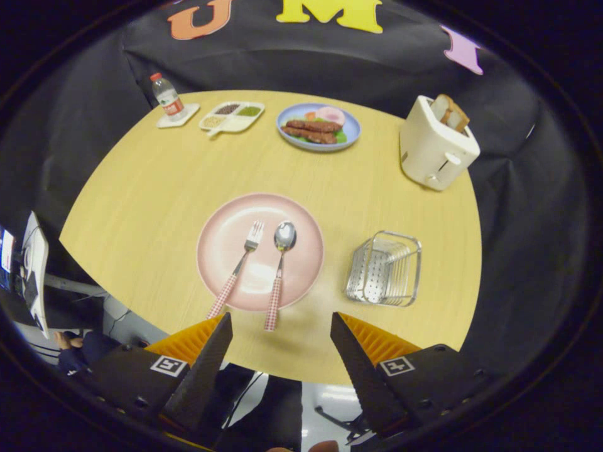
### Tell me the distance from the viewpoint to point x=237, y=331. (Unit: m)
0.251 metres

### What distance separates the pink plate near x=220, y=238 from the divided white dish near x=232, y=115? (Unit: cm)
38.1 centimetres

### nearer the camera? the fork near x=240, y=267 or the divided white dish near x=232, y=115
the fork

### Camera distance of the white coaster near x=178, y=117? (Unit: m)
0.416 metres

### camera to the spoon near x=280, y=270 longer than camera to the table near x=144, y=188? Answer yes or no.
no

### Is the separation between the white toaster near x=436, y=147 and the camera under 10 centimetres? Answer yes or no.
no

